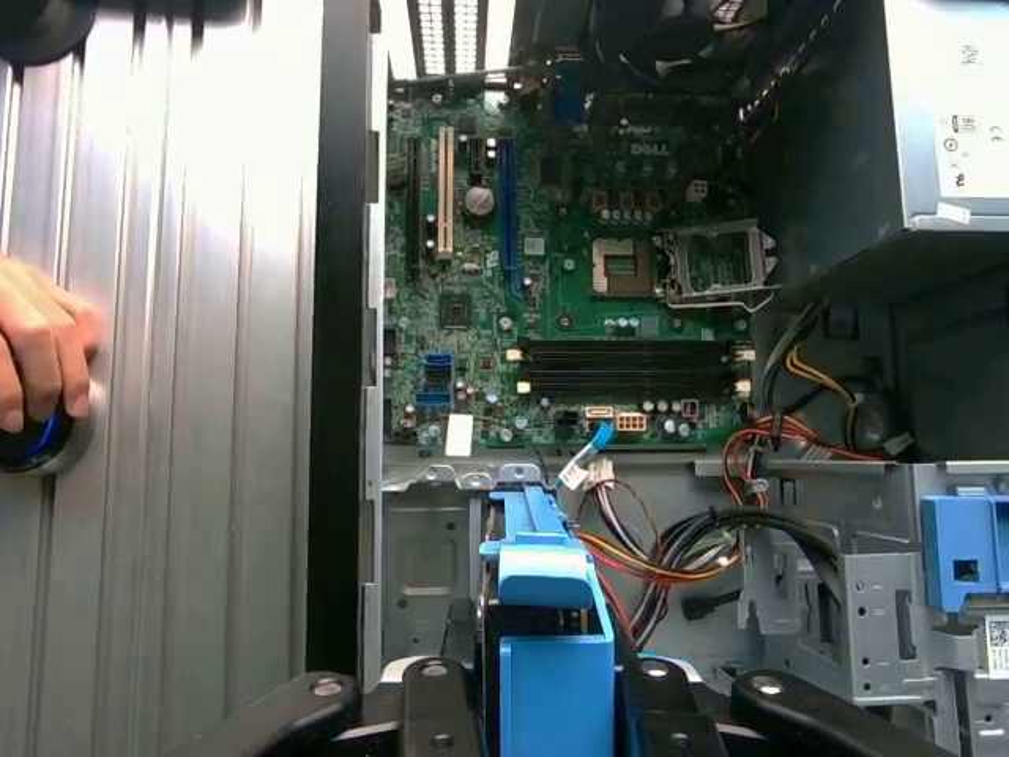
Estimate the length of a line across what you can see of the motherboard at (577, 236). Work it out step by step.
True span ≈ 22.9 cm
Edge pixels: (576, 442), (579, 96)
Apparent span = √((579 - 576)² + (442 - 96)²) = 346 px
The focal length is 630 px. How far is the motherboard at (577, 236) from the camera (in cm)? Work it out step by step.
Depth = focal length × true span / apparent span = 630 × 22.9 / 346 = 41.7 cm
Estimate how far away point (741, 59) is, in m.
0.356
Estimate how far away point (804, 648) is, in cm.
34.7
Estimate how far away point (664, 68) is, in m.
0.358
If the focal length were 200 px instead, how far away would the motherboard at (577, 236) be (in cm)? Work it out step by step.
Depth = focal length × true span / apparent span = 200 × 22.9 / 346 = 13.2 cm
